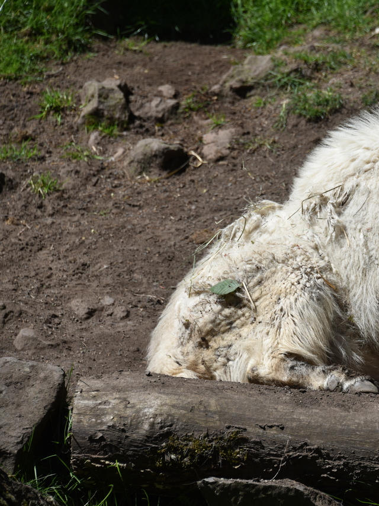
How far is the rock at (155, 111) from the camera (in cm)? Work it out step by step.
Edge pixels: (141, 107), (176, 111)
Physical span: about 8.2 cm
Span in pixels = sqrt((176 - 141)^2 + (111 - 107)^2) = 35 px
Focal length: about 3980 px
Distance from the camera = focal length * physical span / span in pixels = 3980 * 8.2 / 35 = 932.5 cm
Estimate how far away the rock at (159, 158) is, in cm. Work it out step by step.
Edge pixels: (124, 159), (187, 157)
Physical span: about 14.3 cm
Span in pixels = sqrt((187 - 124)^2 + (159 - 157)^2) = 63 px
Distance from the camera = focal length * physical span / span in pixels = 3980 * 14.3 / 63 = 903.4 cm
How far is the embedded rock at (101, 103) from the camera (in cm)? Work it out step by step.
Edge pixels: (79, 117), (131, 117)
Physical span: about 11.8 cm
Span in pixels = 131 - 79 = 52 px
Distance from the camera = focal length * physical span / span in pixels = 3980 * 11.8 / 52 = 903.2 cm
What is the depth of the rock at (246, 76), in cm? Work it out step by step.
Edge pixels: (224, 96), (267, 55)
Physical span: about 13.8 cm
Span in pixels = sqrt((267 - 224)^2 + (96 - 55)^2) = 59 px
Distance from the camera = focal length * physical span / span in pixels = 3980 * 13.8 / 59 = 930.9 cm
